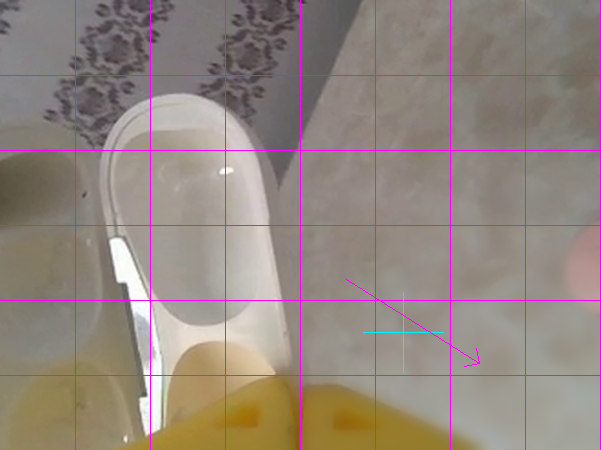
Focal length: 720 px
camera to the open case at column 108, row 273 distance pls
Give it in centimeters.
Relative to the camera, the open case at column 108, row 273 sits at a depth of 9.9 cm.
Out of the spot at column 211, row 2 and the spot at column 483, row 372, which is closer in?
Comparing the spot at column 211, row 2 with the spot at column 483, row 372, the nearer to the camera is the spot at column 483, row 372.
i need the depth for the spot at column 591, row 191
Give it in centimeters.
The spot at column 591, row 191 has a depth from the camera of 39.8 cm.
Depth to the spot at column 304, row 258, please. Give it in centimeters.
Looking through the camera, the spot at column 304, row 258 is about 65.0 cm away.
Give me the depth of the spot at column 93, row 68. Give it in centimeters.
Measured from the camera, the spot at column 93, row 68 is 71.9 cm away.
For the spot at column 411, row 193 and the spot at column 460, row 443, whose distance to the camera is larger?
In this photo, of the spot at column 411, row 193 and the spot at column 460, row 443, the more distant one is the spot at column 411, row 193.
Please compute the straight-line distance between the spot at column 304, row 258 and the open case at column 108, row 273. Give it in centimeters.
The segment joining the spot at column 304, row 258 and the open case at column 108, row 273 has a length of 55.2 cm.
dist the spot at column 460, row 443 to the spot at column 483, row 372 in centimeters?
The estimated distance from the spot at column 483, row 372 to the spot at column 460, row 443 is 36.0 cm.
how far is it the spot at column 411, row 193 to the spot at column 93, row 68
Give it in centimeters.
Straight-line distance, the spot at column 411, row 193 to the spot at column 93, row 68: 36.9 cm.
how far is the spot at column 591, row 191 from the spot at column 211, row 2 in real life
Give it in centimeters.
The distance from the spot at column 211, row 2 to the spot at column 591, row 191 is 49.3 cm.
